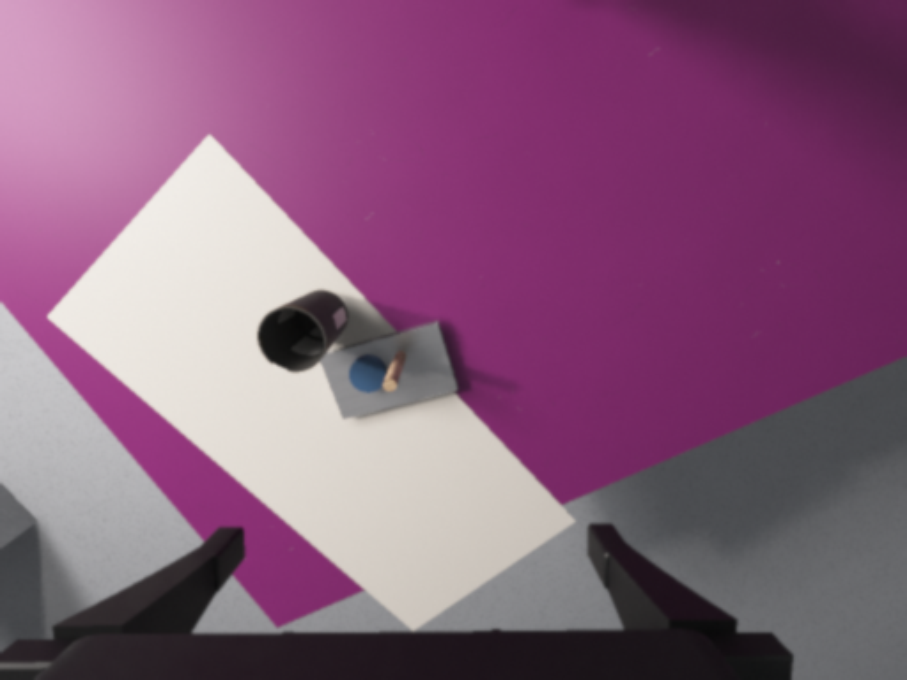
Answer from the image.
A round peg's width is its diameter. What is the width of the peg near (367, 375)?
0.032m.

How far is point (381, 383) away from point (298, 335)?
0.081m.

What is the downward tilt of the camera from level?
73 deg.

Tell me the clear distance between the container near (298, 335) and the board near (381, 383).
0.010m.

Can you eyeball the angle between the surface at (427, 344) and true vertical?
90 deg.

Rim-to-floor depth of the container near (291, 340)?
0.075m.

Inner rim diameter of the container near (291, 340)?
0.047m.

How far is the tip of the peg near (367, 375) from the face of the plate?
0.010m.

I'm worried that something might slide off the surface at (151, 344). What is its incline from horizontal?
0 deg.

